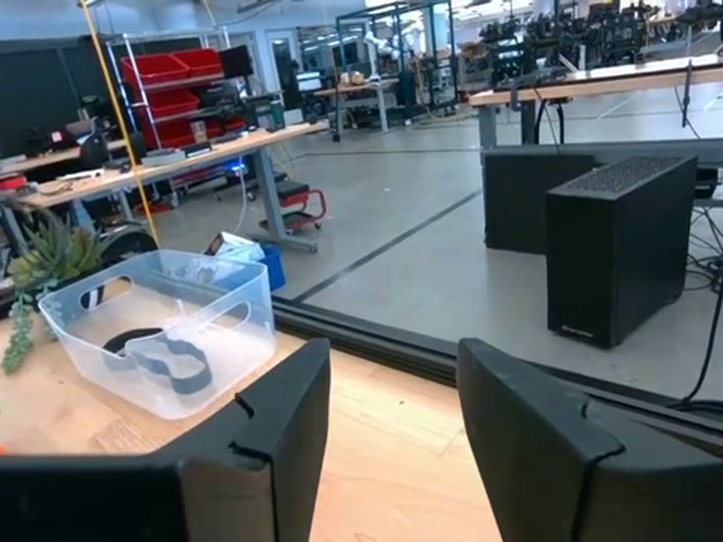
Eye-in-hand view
Is it the surface at [371, 197] or the surface at [512, 500] that's closer to the camera?
surface at [512, 500]
Which has the larger depth value, the surface at [604, 365] or the surface at [42, 157]?
surface at [42, 157]
Any idea how far the surface at [565, 207] is from the surface at [33, 71]? Use m. Number only.
4.07
